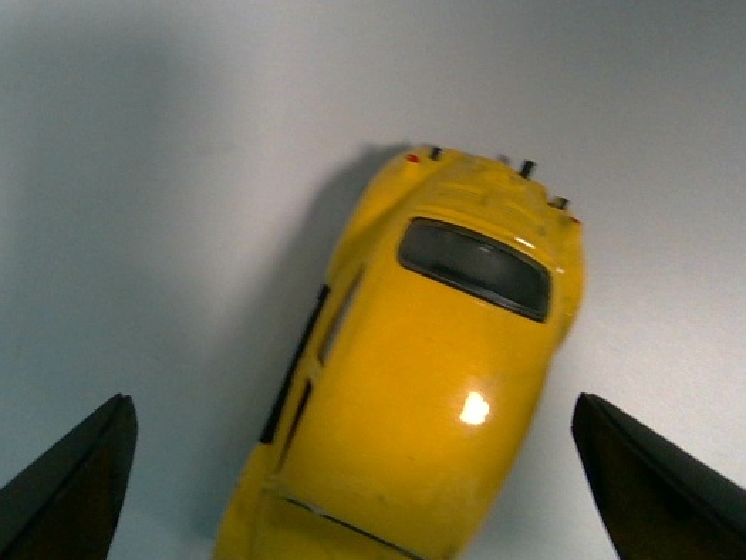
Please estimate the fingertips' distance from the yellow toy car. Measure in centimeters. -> 1.5 cm
